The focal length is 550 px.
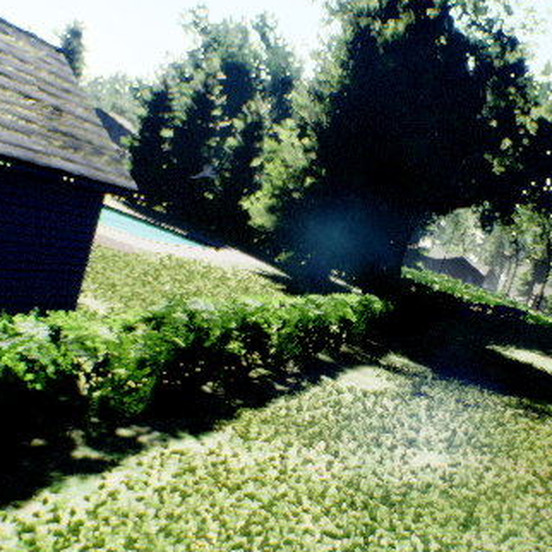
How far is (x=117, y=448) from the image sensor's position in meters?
8.13

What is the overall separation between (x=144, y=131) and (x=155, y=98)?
10.1ft

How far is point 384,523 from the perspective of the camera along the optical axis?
679 centimetres

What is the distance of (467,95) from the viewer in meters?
28.0

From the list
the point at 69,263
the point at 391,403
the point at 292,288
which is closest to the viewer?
the point at 69,263

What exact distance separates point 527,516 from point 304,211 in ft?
88.0

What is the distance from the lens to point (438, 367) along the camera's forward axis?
808 inches

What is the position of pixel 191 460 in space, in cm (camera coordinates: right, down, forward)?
(-116, 266, 800)

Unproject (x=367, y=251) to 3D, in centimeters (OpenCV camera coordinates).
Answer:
(582, -146, 3360)

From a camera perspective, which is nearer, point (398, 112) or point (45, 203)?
point (45, 203)

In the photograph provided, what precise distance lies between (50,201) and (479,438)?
31.2 feet

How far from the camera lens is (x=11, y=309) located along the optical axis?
36.3 feet

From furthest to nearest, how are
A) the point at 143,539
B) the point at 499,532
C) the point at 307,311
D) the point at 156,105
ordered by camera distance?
1. the point at 156,105
2. the point at 307,311
3. the point at 499,532
4. the point at 143,539

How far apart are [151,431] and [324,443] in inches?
116

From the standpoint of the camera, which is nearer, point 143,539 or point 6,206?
point 143,539

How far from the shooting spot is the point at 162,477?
7430 millimetres

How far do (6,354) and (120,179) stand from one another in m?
6.02

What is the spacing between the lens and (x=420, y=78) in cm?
3058

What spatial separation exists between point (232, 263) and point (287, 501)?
90.2ft

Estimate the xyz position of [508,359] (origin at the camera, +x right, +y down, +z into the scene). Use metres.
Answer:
(12.02, 4.29, 26.44)

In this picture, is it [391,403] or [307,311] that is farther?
[307,311]

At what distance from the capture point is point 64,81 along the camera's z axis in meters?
12.8

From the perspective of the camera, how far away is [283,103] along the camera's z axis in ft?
237
